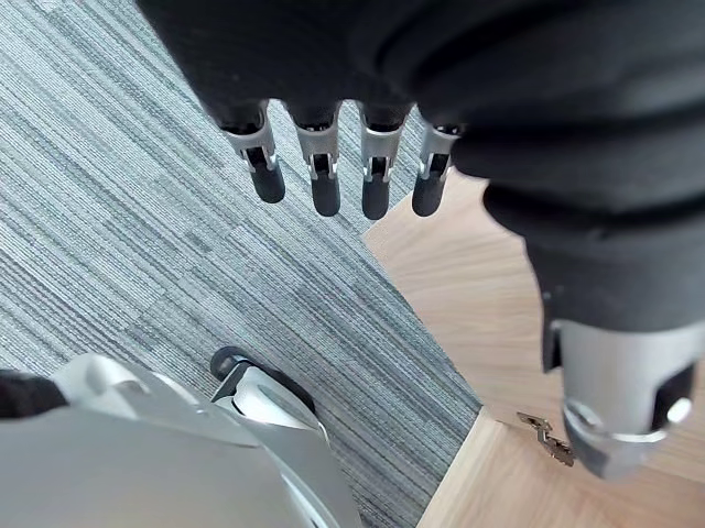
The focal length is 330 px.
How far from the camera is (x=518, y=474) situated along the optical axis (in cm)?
61.0

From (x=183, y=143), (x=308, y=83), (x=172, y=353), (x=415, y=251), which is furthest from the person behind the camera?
(x=183, y=143)

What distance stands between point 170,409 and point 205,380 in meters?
0.455

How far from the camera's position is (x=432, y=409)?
0.657m

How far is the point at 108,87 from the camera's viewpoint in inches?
22.21

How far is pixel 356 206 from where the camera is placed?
0.682 meters

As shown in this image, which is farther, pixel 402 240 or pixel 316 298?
pixel 316 298

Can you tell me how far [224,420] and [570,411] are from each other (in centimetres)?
16.3

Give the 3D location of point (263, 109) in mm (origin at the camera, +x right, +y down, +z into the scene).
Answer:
(-32, -52, 107)

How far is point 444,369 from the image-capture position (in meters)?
0.680

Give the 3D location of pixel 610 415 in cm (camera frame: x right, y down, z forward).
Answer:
(4.2, 2.4, 5.6)

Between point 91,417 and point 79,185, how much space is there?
595 millimetres

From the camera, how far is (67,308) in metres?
0.499

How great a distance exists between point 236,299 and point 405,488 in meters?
0.462

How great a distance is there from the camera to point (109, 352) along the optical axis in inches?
19.97

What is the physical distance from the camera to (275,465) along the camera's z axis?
0.184m

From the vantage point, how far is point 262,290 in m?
0.595

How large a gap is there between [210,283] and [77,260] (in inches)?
7.53

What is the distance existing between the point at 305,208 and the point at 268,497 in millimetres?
550

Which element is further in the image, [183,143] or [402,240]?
[183,143]

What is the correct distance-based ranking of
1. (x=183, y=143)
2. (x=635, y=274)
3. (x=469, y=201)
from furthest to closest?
1. (x=183, y=143)
2. (x=469, y=201)
3. (x=635, y=274)

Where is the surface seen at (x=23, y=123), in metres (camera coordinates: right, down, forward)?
(-0.531, -0.234, 0.515)

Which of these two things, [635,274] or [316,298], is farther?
[316,298]
